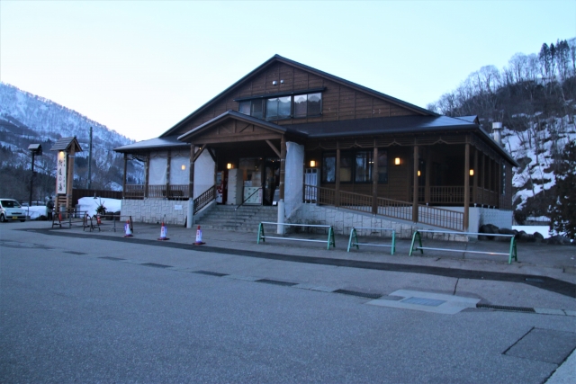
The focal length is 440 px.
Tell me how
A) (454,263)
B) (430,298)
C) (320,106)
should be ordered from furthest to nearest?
(320,106) → (454,263) → (430,298)

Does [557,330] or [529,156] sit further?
[529,156]

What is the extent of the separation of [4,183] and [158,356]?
62.4 m

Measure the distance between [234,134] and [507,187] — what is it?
18704mm

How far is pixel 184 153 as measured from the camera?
83.0 feet

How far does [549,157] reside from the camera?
70438mm

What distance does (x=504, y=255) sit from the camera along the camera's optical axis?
44.7 ft

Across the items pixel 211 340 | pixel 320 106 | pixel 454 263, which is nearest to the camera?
pixel 211 340

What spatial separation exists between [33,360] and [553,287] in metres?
9.72

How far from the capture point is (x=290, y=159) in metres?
19.6

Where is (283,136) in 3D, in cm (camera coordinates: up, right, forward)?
(243, -22, 1912)

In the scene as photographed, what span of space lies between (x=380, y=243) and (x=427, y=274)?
5540 millimetres

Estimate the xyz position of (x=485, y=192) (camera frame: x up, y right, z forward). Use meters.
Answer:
(-0.04, 9.25, 20.52)

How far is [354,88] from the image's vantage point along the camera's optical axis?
22.2m

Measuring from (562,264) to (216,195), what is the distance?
16464 millimetres

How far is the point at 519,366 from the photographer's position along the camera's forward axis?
4.66 m

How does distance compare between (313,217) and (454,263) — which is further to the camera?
(313,217)

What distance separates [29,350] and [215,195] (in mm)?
18768

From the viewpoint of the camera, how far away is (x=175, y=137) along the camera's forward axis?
90.6 feet

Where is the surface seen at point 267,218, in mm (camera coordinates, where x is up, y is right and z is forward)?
(-1223, -949, 20531)

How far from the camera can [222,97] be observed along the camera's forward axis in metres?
26.1

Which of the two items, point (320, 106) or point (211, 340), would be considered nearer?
point (211, 340)

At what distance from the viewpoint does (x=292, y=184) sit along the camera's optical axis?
64.8 feet
